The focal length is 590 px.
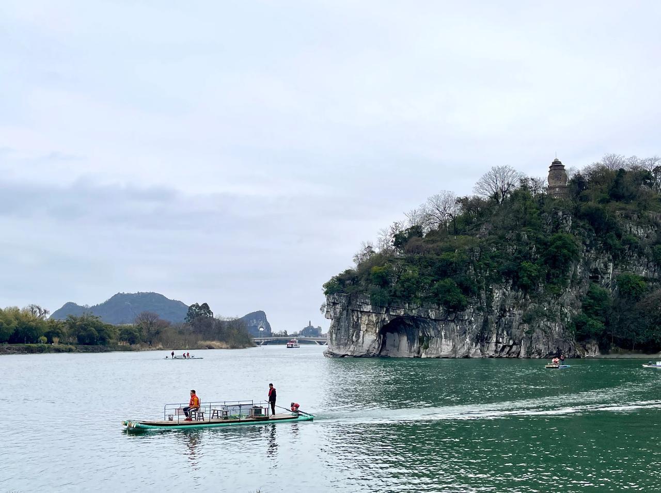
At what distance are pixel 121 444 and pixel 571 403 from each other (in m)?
32.9

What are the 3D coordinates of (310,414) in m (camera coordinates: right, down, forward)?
(-1.40, 11.59, 40.75)

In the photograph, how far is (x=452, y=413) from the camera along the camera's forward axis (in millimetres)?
41906

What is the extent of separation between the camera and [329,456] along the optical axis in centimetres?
3002

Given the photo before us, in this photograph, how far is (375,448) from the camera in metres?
31.3

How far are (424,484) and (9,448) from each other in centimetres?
2321

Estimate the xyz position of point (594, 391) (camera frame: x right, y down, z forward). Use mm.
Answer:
(24064, 13173, 53938)

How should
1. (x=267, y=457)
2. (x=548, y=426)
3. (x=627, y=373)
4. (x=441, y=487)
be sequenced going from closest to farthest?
(x=441, y=487) → (x=267, y=457) → (x=548, y=426) → (x=627, y=373)

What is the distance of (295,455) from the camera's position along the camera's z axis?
30.5 metres

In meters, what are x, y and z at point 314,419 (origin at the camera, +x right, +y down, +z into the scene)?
(-1.10, 11.76, 40.12)

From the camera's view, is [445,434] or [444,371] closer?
[445,434]

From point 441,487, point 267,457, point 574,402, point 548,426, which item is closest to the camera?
point 441,487

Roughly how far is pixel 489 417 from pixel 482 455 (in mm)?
10960

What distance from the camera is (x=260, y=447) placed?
106 ft

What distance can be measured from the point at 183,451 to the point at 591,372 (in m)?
58.9

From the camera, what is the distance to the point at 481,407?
44531mm

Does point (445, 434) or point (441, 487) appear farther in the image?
point (445, 434)

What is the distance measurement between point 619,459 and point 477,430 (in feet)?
29.6

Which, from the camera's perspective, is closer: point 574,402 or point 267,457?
point 267,457

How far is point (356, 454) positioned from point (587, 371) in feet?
180

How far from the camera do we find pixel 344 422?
3916 cm

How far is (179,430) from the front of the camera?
120 ft

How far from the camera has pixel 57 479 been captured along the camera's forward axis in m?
26.6
